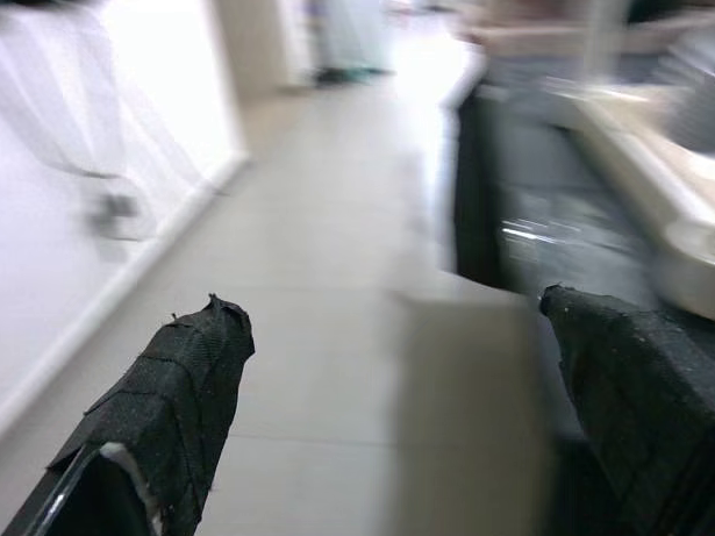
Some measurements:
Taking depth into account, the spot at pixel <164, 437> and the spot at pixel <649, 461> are 71 millimetres apart.
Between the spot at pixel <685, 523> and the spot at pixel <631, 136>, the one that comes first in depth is the spot at pixel <685, 523>.
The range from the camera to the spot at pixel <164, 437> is 65 millimetres.
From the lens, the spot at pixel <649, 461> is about 69 millimetres away.
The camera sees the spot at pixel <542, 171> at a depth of 472 millimetres.
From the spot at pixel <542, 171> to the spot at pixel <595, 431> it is 433 millimetres.
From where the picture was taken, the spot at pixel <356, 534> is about 861 millimetres away.
